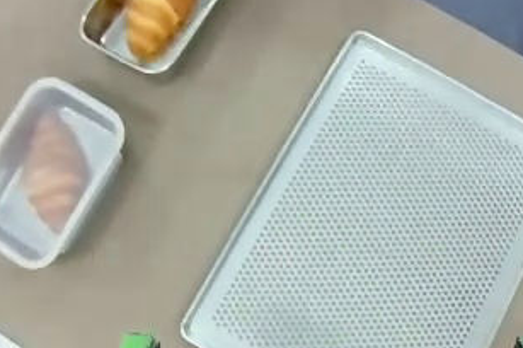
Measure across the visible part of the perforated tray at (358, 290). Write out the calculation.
Physical size ≈ 30.7 cm
Edge pixels: (264, 181), (504, 310)
Size in the image = √((504 − 264)² + (310 − 181)²) = 272 px
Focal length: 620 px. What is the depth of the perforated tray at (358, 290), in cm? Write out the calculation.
Depth = focal length × physical size ÷ size in the image = 620 × 30.7 ÷ 272 = 70.0 cm
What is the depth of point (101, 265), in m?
0.648
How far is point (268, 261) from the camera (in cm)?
66.4
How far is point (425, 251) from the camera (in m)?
0.681
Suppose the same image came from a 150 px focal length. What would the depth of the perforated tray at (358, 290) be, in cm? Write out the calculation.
Depth = focal length × physical size ÷ size in the image = 150 × 30.7 ÷ 272 = 16.9 cm
